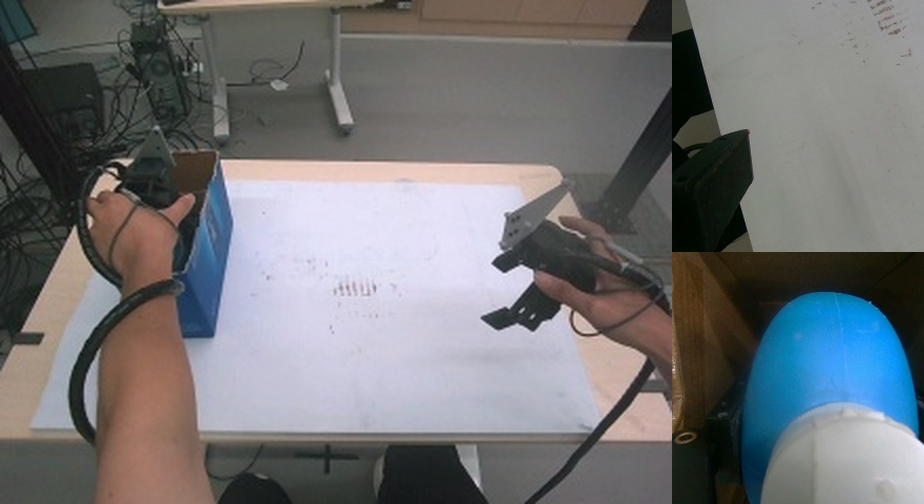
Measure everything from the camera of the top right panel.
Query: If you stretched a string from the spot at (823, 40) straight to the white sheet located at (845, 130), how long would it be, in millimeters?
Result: Around 118 millimeters
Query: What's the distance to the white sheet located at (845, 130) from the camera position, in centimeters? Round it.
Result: Around 26 centimeters
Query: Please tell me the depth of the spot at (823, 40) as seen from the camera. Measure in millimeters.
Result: Around 284 millimeters
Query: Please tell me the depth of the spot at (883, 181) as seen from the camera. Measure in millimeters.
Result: Around 242 millimeters
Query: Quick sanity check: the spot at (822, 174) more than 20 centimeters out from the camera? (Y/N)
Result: Y
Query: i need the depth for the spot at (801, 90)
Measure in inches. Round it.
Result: Around 11 inches
